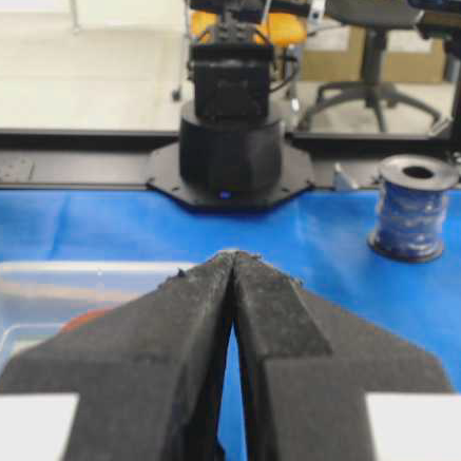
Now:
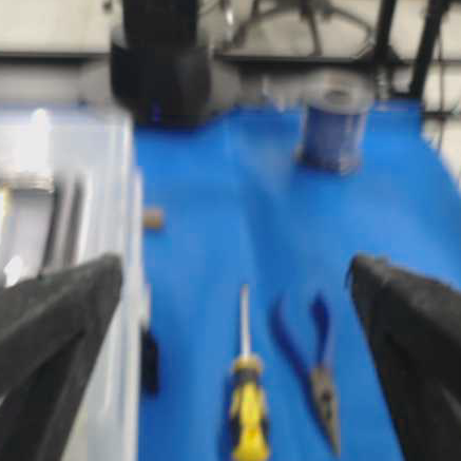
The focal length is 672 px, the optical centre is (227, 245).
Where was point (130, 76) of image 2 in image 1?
[199, 155]
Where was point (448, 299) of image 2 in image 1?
on the gripper
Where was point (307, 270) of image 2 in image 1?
hidden
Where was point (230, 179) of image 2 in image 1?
[301, 262]
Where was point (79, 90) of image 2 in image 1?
[147, 169]
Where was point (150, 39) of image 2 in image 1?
[220, 118]
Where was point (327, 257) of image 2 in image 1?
hidden
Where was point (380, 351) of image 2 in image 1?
on the gripper
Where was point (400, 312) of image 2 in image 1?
on the gripper
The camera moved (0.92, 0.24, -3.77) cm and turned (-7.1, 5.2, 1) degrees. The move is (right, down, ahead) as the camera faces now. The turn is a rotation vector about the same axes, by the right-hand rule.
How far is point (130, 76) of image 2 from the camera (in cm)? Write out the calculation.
Same point in image 1: (199, 155)
Lens distortion: small
Corrected for the turn = (199, 155) rotated by (7.1, -5.2, -1) degrees = (134, 68)
Shift in y = 68 - 76 = -8 px, too small to triangulate
Depth by eye ≈ 72.9 cm
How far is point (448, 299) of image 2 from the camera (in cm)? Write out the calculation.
Same point in image 1: it moves with the camera, so can't triangulate
Depth by eye ≈ 12.2 cm
